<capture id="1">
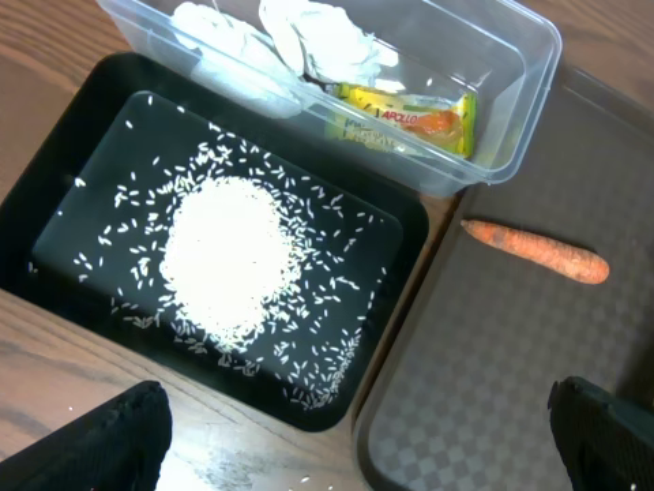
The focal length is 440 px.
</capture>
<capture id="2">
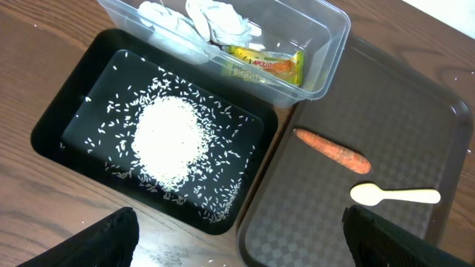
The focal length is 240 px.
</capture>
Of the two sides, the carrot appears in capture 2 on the right.
